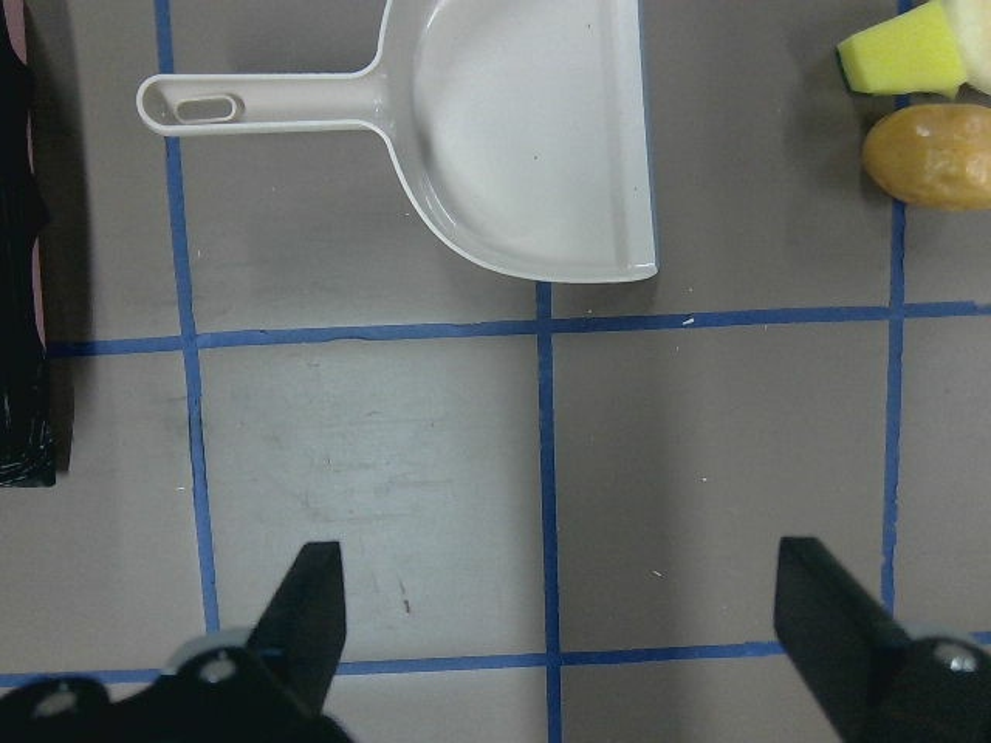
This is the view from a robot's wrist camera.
In the tool frame, the dustpan at [528, 138] is offset from the fingertips by 0.6 centimetres left, 12.1 centimetres up and 34.0 centimetres forward.
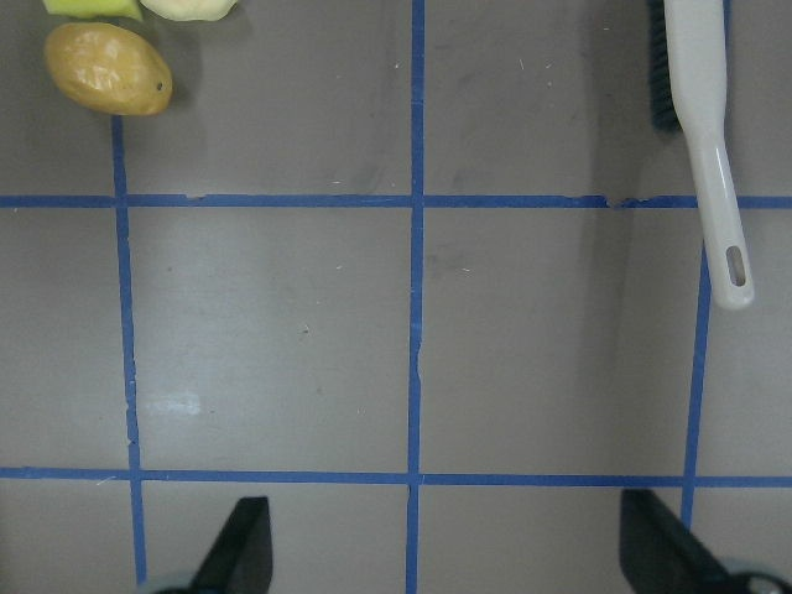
In the tool frame, the brush handle at [718, 186] is offset from the fingertips by 20.5 centimetres right, 11.0 centimetres up and 24.8 centimetres forward.
